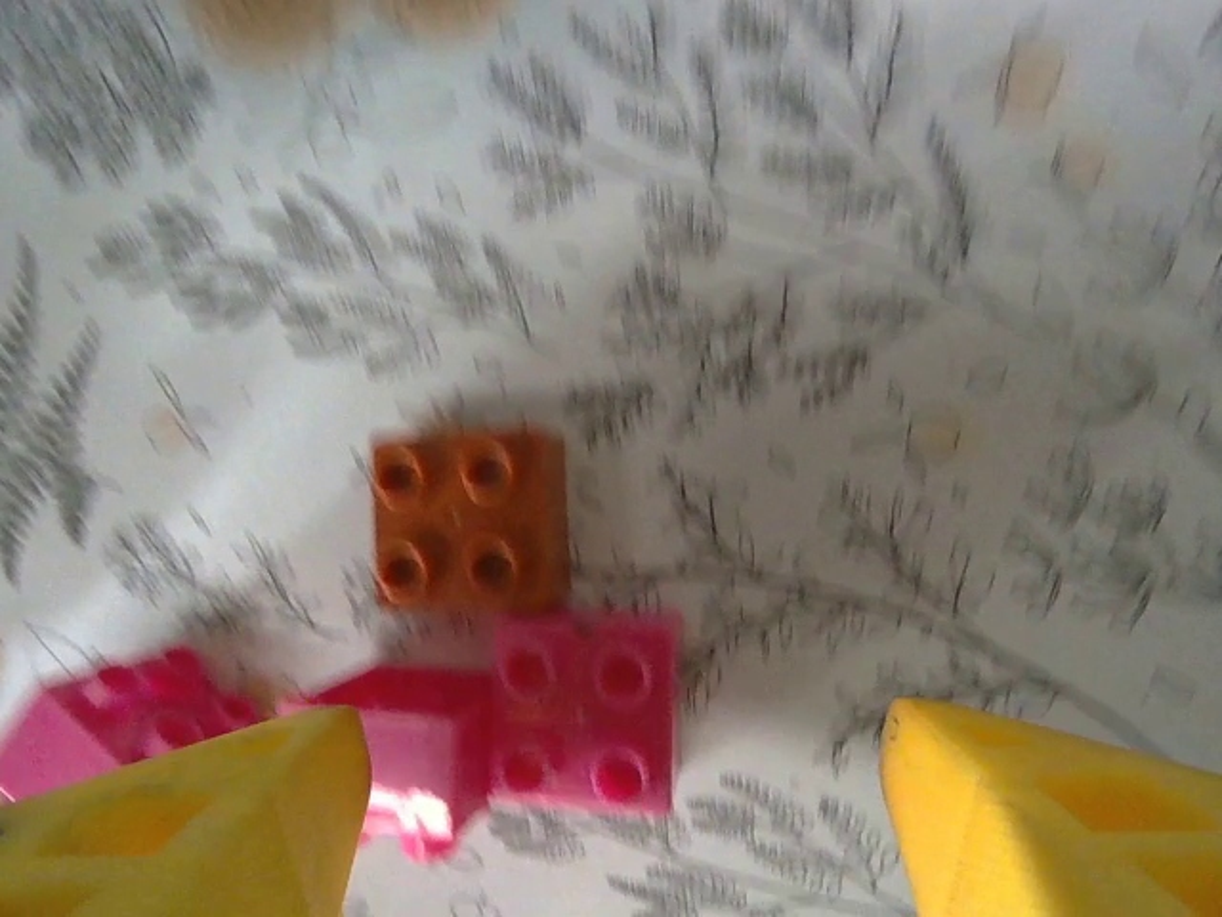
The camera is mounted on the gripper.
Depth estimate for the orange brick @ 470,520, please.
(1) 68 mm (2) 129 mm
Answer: 2
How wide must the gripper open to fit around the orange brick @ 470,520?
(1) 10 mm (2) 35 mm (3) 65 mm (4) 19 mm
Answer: 2
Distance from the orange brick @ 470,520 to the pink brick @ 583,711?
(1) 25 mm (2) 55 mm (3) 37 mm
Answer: 3
